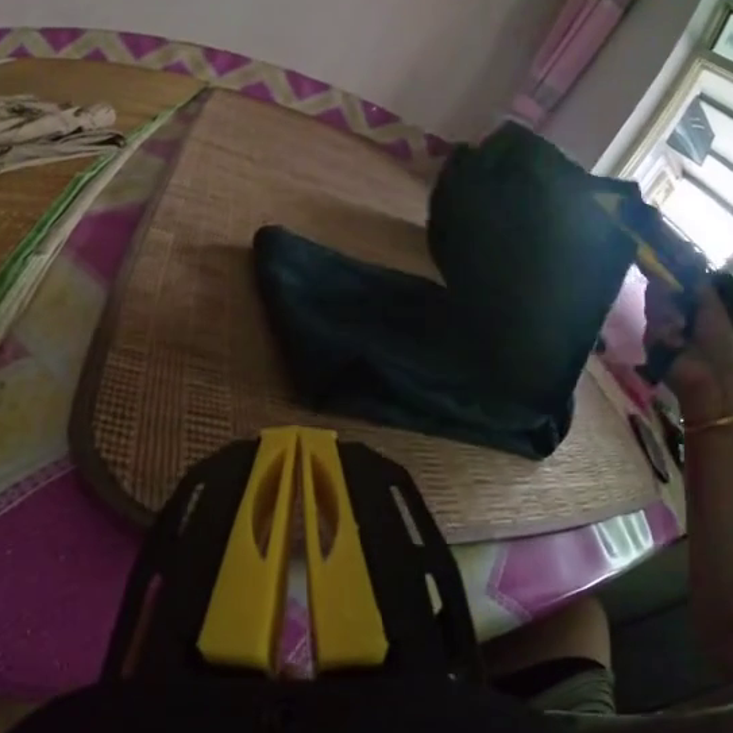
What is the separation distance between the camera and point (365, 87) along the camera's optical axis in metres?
1.80

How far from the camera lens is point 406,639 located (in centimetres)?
5.9

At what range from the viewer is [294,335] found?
38.3 cm

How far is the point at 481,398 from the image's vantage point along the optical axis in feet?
1.58

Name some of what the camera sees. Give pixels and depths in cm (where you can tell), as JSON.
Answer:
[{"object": "blue jeans", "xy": [405, 334], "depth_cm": 49.0}, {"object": "woven mat", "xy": [215, 307]}]

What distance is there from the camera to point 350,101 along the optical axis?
72.03 inches

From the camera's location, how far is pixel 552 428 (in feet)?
1.73

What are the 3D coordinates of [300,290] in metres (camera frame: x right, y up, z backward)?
(-0.076, 0.091, -0.449)

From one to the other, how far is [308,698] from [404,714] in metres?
0.01

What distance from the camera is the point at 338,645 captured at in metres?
0.06

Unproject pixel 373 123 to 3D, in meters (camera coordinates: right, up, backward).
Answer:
(0.080, 1.353, -1.940)

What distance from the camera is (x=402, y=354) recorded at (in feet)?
1.46
